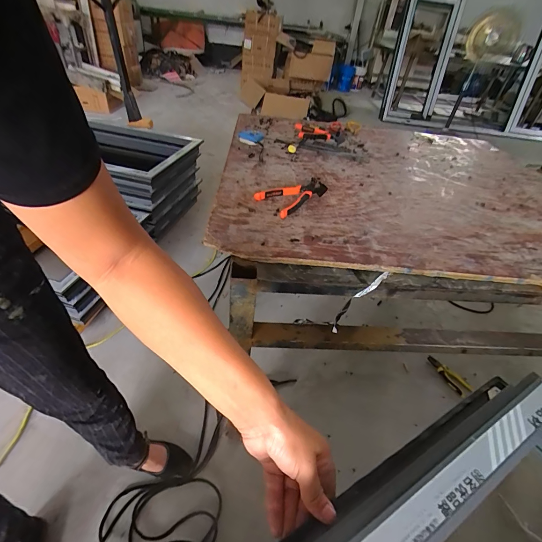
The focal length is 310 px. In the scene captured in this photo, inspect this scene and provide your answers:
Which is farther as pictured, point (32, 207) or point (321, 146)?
point (321, 146)

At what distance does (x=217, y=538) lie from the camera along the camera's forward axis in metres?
0.816

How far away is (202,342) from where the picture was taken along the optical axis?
31.6 centimetres

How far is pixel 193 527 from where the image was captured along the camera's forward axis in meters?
0.831

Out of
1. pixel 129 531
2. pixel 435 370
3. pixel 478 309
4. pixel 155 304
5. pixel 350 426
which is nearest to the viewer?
pixel 155 304

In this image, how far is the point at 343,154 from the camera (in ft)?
3.181

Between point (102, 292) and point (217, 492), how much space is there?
2.794 ft

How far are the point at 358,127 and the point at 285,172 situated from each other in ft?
1.565

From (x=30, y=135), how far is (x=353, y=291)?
0.485 meters

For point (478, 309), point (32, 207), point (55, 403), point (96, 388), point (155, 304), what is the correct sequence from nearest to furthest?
point (32, 207), point (155, 304), point (55, 403), point (96, 388), point (478, 309)

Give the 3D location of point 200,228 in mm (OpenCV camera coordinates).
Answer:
(-448, -273, 1975)

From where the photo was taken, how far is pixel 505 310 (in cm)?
156.6

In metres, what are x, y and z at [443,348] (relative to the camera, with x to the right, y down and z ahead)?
(0.383, 0.172, 0.687)

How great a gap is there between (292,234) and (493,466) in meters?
0.451

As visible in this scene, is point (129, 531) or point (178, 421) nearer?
point (129, 531)

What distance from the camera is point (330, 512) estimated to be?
0.306m

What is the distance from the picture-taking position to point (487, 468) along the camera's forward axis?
0.957 feet

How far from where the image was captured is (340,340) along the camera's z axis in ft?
2.195

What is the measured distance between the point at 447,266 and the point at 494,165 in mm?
706

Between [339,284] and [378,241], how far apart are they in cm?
15.0

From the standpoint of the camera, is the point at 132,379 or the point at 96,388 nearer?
the point at 96,388

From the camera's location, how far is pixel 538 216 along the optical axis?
78.9 cm

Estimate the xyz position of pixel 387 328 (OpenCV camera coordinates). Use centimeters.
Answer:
(26.6, 13.1, 70.5)
